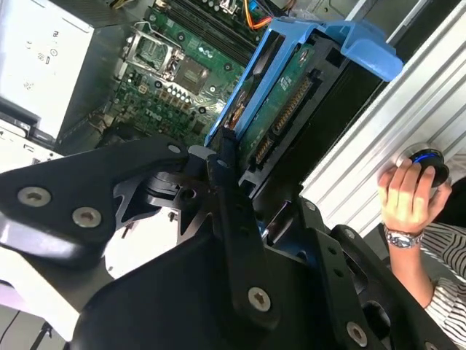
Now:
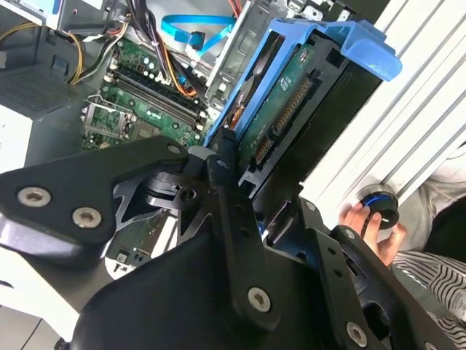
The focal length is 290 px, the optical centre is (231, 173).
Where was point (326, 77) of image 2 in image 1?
moved
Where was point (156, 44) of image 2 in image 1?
out of view
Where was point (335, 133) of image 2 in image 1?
on the gripper
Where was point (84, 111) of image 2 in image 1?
[129, 40]
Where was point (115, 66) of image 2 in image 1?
out of view
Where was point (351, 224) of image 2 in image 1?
[400, 181]
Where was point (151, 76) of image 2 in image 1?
[211, 3]
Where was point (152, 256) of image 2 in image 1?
hidden
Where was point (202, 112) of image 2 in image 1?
hidden
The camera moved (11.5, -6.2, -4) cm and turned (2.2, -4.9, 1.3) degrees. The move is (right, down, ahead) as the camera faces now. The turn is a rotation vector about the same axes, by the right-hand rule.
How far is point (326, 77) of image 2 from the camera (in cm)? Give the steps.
Match in image 1: it moved, so can't triangulate
Depth by eye ≈ 10.9 cm
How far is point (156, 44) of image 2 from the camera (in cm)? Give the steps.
Match in image 1: out of view, so can't triangulate
Depth by eye ≈ 35.0 cm
